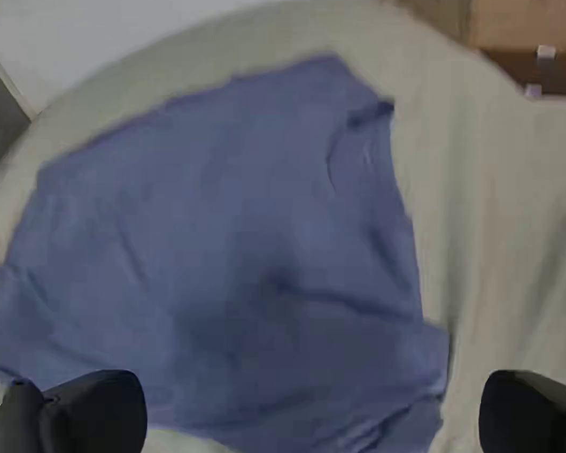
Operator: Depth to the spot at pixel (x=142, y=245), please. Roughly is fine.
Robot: 313 mm
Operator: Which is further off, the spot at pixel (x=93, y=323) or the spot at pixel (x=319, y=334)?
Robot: the spot at pixel (x=93, y=323)
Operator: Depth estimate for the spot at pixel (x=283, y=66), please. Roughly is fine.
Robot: 473 mm
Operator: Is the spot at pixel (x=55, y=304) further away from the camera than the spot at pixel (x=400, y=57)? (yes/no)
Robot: no
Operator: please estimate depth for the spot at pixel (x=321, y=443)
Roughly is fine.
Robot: 163 mm
